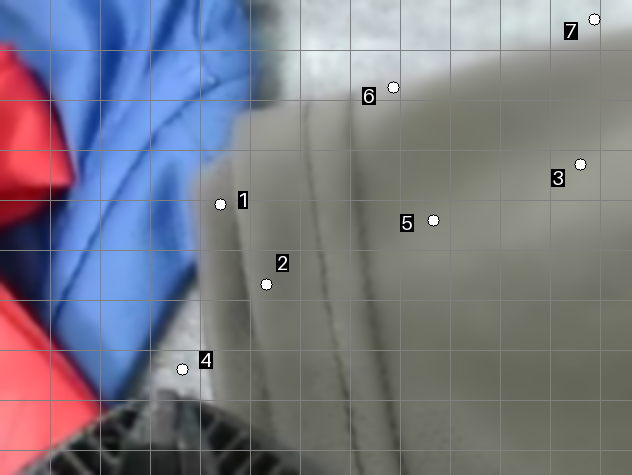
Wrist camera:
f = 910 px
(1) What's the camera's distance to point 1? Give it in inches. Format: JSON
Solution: {"estimate_in": 5.3}
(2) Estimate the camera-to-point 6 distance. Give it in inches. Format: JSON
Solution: {"estimate_in": 5.2}
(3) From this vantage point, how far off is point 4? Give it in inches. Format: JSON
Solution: {"estimate_in": 5.8}
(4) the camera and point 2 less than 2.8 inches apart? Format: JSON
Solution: {"estimate": false}
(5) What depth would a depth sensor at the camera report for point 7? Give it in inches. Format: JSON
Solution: {"estimate_in": 5.4}
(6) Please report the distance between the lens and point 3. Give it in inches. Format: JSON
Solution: {"estimate_in": 5.1}
